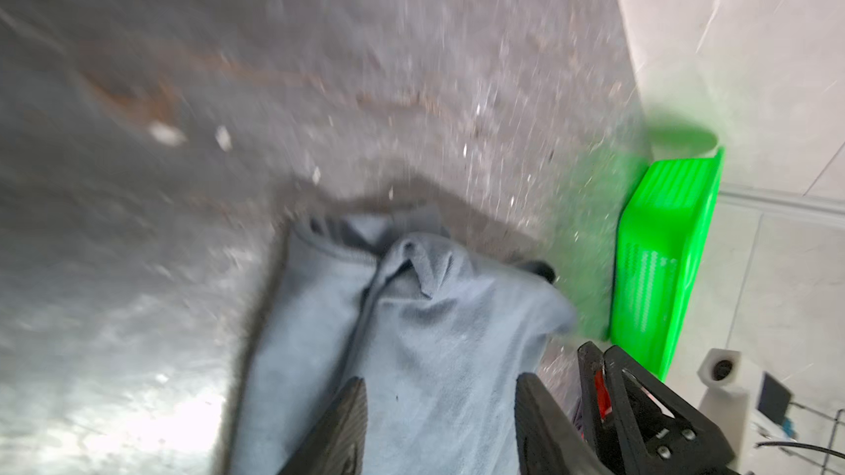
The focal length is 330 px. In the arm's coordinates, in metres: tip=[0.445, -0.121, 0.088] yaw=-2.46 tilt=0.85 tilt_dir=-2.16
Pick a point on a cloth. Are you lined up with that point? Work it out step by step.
Cloth: pixel (394, 309)
Where the gripper would land if it went straight down: (327, 321)
Offset right in the image ≈ 0.027 m
Offset up in the image ≈ -0.003 m
Image right, in the arm's axes = (cos(yaw), sin(yaw)) = (cos(-2.46), sin(-2.46)) = (-0.777, -0.630)
Image up, in the arm's axes = (-sin(yaw), cos(yaw)) = (0.630, -0.777)
Move = offset right · image right + offset up · image up = 0.027 · (-0.777, -0.630) + (-0.003) · (0.630, -0.777) = (-0.023, -0.015) m
Target = tip + move = (0.445, -0.121) + (-0.023, -0.015) = (0.422, -0.136) m
Distance to move = √((-0.023)² + (-0.015)²) = 0.027 m
Lined up (within 0.02 m)? 0.027 ≥ 0.02, so no
